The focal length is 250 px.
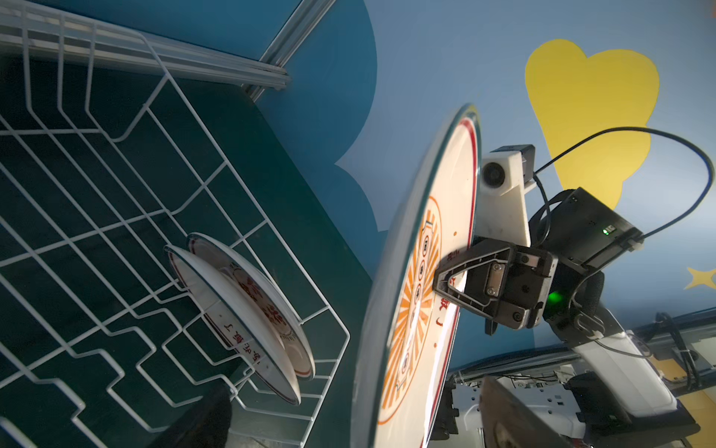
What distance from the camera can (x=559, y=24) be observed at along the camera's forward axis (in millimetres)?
458

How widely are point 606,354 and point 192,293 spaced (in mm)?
514

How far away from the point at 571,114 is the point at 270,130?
650 mm

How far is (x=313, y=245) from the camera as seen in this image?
570mm

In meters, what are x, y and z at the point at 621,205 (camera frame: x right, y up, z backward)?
(0.574, 0.071, -0.536)

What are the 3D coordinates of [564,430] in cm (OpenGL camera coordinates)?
(35.9, -30.1, -42.3)

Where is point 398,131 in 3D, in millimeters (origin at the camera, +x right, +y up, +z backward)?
(106, 246, -604)

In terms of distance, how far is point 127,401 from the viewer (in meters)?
0.238

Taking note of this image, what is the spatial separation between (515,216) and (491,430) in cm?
20.2

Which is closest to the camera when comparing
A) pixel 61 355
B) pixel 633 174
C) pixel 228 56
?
pixel 61 355

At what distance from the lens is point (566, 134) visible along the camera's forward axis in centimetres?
52.3

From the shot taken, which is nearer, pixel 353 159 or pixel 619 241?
pixel 619 241

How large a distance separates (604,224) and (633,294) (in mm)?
554

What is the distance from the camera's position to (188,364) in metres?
0.289

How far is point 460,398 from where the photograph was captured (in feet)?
1.606

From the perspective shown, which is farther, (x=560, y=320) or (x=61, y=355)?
(x=560, y=320)

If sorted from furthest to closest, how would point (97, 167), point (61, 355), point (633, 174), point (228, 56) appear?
point (633, 174) → point (228, 56) → point (97, 167) → point (61, 355)

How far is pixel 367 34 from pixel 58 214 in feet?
1.911

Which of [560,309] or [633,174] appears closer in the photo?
[560,309]

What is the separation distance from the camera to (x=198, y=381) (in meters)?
0.291

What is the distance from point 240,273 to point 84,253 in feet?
0.584

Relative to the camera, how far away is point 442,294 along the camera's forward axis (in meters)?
0.218

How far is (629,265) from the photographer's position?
1.853ft
